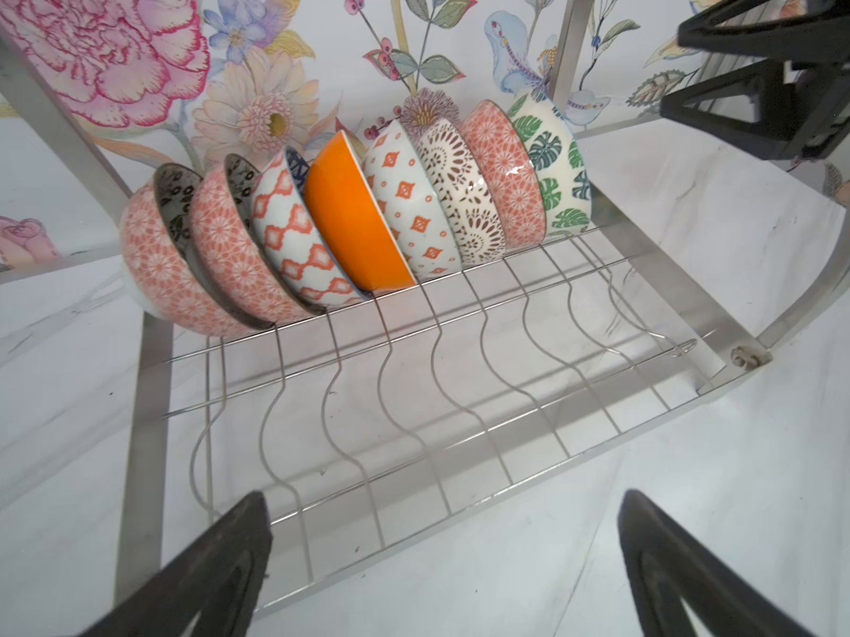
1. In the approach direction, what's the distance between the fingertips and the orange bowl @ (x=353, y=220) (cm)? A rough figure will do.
16cm
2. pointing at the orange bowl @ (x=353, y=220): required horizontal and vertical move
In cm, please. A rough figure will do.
6cm to the left / 3cm up
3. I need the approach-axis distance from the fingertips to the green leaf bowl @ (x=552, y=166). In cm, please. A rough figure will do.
21cm
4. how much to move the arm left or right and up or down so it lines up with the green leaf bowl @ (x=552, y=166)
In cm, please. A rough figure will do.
8cm to the right / 6cm up
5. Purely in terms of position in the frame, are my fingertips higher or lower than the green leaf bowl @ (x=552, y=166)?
lower
